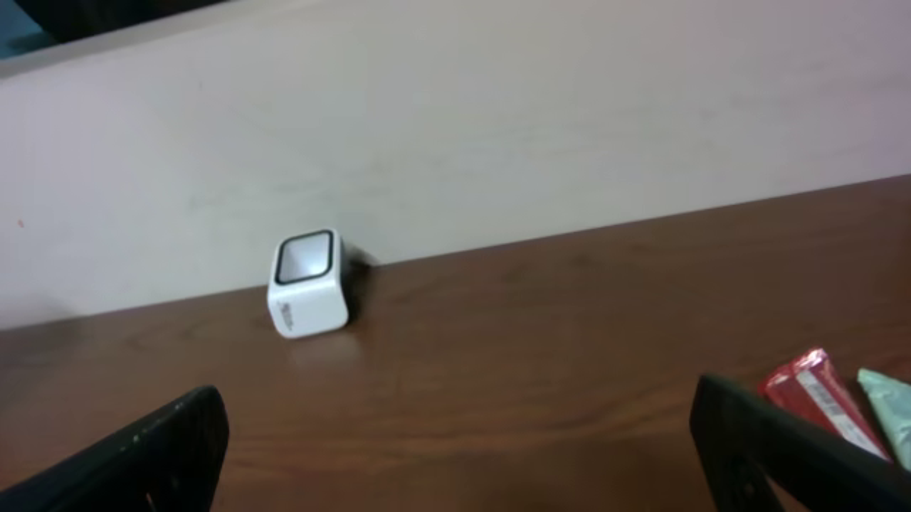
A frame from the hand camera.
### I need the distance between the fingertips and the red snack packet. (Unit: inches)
12.5

